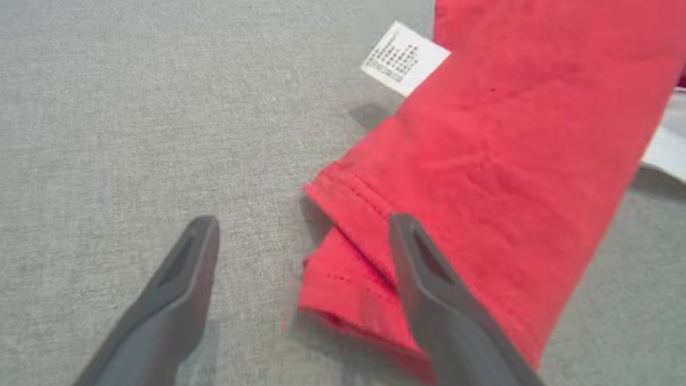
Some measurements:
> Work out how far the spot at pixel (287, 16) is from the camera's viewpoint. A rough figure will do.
The depth is 26 cm.
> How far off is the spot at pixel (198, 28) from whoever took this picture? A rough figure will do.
23 cm, roughly.
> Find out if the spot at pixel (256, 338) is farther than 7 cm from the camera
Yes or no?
yes
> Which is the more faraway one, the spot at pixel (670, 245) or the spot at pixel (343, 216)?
I think the spot at pixel (670, 245).
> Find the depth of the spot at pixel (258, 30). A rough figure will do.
24 cm.
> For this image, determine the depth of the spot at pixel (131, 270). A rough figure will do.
That's 14 cm.
